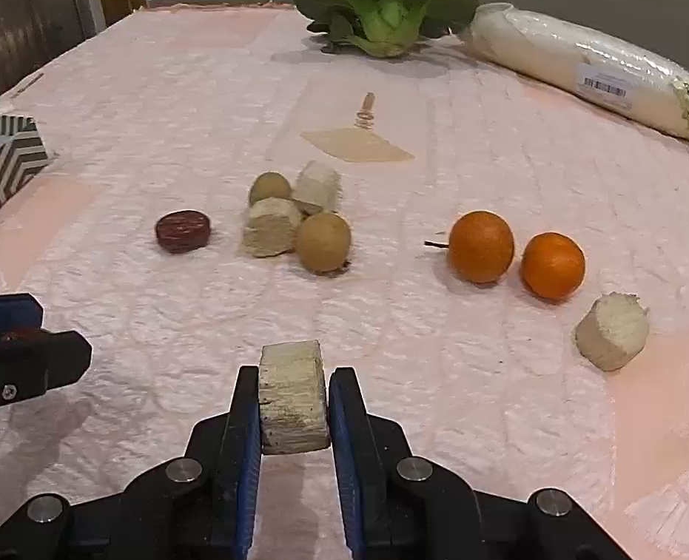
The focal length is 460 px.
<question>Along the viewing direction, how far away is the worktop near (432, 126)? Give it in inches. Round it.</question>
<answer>13 in</answer>
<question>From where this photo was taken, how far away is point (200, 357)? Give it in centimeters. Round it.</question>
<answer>18 cm</answer>
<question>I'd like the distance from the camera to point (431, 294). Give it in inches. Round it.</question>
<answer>8 in</answer>
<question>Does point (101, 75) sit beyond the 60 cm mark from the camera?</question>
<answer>no</answer>
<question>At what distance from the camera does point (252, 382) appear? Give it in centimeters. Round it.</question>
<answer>11 cm</answer>
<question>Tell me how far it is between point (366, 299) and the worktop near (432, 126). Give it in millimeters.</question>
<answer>173 mm</answer>
